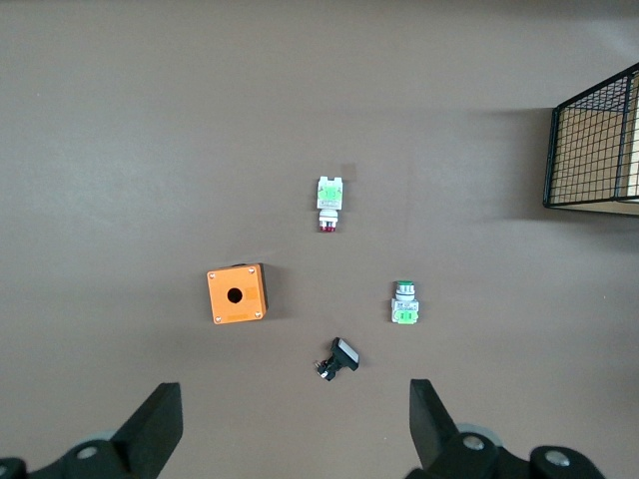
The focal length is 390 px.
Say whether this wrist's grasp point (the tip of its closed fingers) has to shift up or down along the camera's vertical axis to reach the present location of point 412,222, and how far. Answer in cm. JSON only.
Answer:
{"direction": "up", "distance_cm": 9.7}

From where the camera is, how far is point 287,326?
61.7 cm

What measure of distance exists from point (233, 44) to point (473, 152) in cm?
41.1

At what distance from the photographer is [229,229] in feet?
2.002

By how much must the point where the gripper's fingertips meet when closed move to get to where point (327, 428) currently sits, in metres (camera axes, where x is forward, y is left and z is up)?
(0.460, -0.019, -0.238)

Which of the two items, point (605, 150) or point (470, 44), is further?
point (470, 44)

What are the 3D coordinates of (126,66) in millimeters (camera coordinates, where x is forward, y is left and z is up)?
(599, 307, 277)

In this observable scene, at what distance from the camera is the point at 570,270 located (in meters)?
0.611

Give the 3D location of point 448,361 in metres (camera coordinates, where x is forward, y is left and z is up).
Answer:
(0.618, -0.202, -0.189)

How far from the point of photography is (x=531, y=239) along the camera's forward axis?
1.998 ft

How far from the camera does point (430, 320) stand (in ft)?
2.019

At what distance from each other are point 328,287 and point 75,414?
463 millimetres

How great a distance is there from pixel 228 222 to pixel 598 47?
63.7 cm

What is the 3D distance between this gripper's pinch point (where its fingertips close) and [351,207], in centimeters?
46.3

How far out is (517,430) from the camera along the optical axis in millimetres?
623

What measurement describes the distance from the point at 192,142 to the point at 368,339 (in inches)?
16.48

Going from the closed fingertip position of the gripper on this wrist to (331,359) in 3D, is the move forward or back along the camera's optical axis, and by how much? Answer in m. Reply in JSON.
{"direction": "forward", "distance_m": 0.446}

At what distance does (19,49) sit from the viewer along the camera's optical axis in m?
0.599

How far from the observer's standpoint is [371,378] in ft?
2.035

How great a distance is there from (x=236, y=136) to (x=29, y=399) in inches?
21.39

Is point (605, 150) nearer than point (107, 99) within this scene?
Yes

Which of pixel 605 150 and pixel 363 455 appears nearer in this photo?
pixel 605 150

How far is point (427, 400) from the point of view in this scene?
0.130 metres

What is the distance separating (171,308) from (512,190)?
573 mm

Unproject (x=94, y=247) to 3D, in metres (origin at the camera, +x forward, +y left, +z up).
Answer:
(0.612, 0.364, -0.007)
